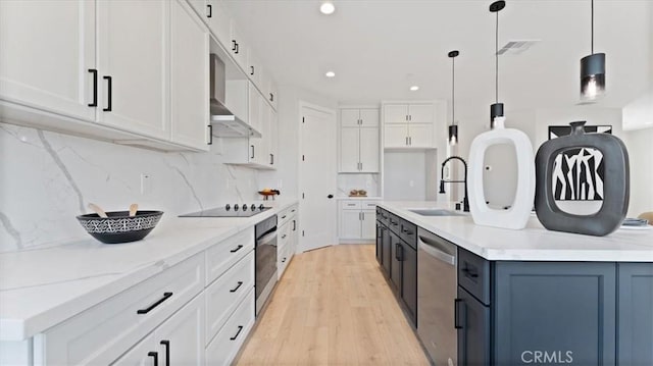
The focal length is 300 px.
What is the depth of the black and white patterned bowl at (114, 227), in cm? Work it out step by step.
Edges: (77, 219), (163, 212)
Physical size ≈ 33.5 cm
Apparent size = √((163 - 77)² + (219 - 212)²) = 86 px
Depth = focal length · physical size / apparent size = 300 · 33.5 / 86 = 116.9 cm
